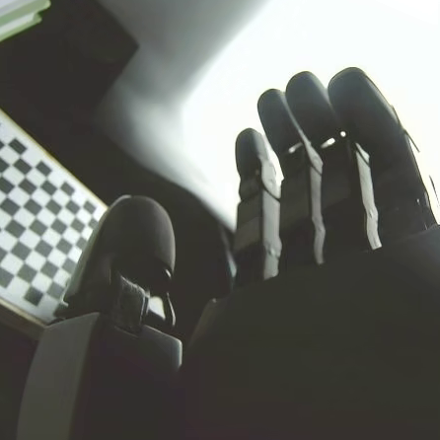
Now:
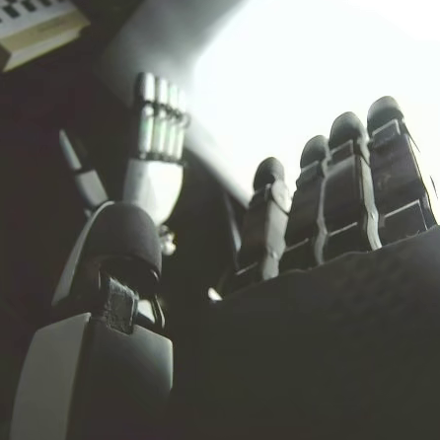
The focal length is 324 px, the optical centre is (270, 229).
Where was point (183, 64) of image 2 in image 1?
[173, 110]
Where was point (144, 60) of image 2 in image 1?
[137, 111]
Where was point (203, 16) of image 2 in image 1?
[187, 66]
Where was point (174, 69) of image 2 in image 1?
[164, 116]
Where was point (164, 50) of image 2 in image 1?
[154, 99]
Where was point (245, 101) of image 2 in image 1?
[230, 138]
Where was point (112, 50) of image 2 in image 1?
[109, 102]
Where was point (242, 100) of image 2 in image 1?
[228, 137]
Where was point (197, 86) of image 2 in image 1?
[187, 128]
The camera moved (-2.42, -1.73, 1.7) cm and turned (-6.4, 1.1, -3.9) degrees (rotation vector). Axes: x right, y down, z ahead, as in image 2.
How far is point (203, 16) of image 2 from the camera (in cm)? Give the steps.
Match in image 1: (187, 66)
Lens distortion: small
Without the rotation = (187, 66) rotated by (6.4, -1.1, 3.9) degrees = (188, 11)
Shift in x = 188 - 203 = -15 px
Pixels from centre = 188 - 270 = -82 px
Depth = (focal length · move right - pixels from centre · move ahead) / shift = (324 · (-2.42) - (-82) · 1.7) / (-15) = (-784.08 - (-139.4)) / (-15) = -644.68 / (-15) = 43.0 cm
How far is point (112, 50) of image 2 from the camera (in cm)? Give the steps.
Match in image 1: (109, 102)
Lens distortion: small
Without the rotation = (109, 102) rotated by (6.4, -1.1, 3.9) degrees = (103, 45)
Shift in x = 103 - 112 = -9 px, too small to triangulate
Estimated depth ≈ 53.9 cm
